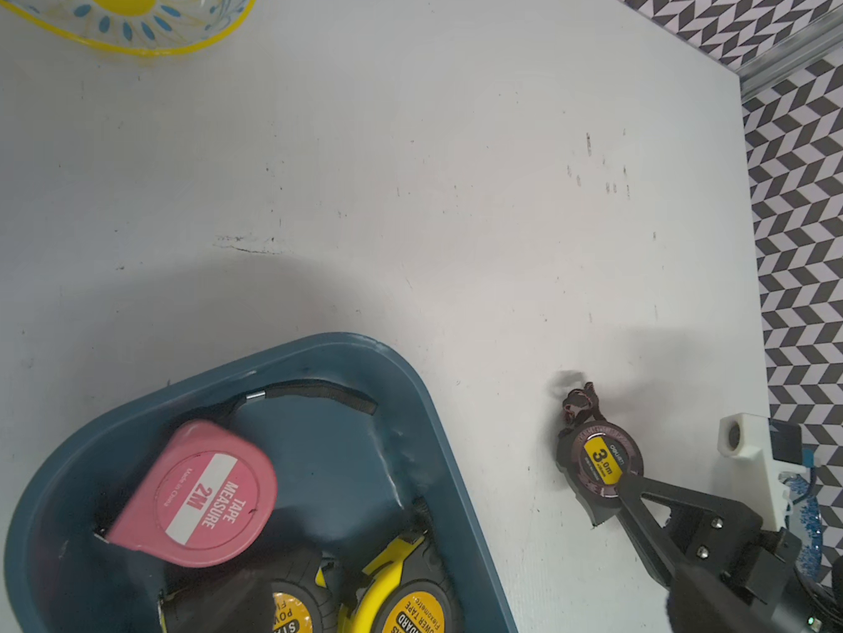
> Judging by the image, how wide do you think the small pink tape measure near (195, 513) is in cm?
5.7
